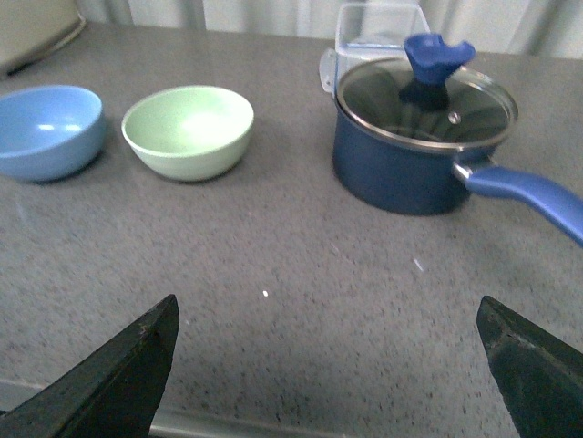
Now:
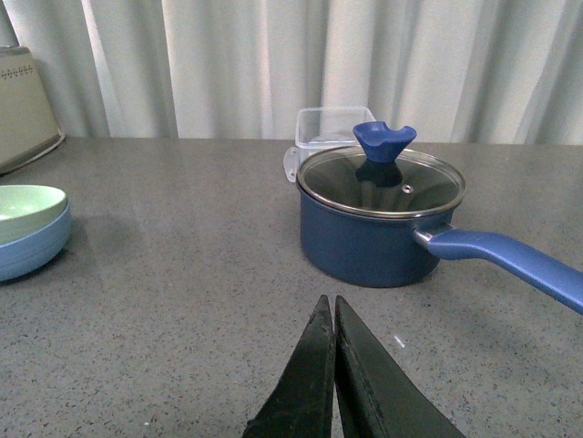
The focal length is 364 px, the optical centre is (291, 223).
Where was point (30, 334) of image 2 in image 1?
[78, 234]
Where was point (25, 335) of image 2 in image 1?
[75, 235]
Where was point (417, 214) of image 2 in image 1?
[461, 148]
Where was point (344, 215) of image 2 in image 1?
[382, 142]
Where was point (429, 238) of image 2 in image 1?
[468, 173]
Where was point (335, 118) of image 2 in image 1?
[381, 15]
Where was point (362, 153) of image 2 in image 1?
[408, 70]
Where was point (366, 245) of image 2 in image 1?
[401, 173]
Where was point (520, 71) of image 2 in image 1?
out of view
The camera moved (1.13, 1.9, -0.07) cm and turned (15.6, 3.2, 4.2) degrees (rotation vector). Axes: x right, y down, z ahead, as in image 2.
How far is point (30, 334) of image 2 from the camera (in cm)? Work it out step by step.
Match in image 1: (78, 234)
Lens distortion: small
Corrected for the turn = (78, 234) rotated by (-15.6, -3.2, -4.2) degrees = (42, 357)
Shift in y = 357 − 334 = 23 px
Pixels from centre = 357 − 223 = 134 px
Depth = (focal length × move down − pixels from centre × move ahead) ÷ shift = (364 × 1.9 − 134 × (-0.07)) ÷ 23 = (691.6 − (-9.38)) ÷ 23 = 700.98 ÷ 23 = 30.5 cm
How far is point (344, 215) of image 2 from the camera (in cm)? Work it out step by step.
Match in image 1: (382, 142)
Lens distortion: small
Corrected for the turn = (382, 142) rotated by (-15.6, -3.2, -4.2) degrees = (356, 237)
Shift in y = 237 − 215 = 22 px
Pixels from centre = 237 − 223 = 14 px
Depth = (focal length × move down − pixels from centre × move ahead) ÷ shift = (364 × 1.9 − 14 × (-0.07)) ÷ 22 = (691.6 − (-0.98)) ÷ 22 = 692.58 ÷ 22 = 31.5 cm
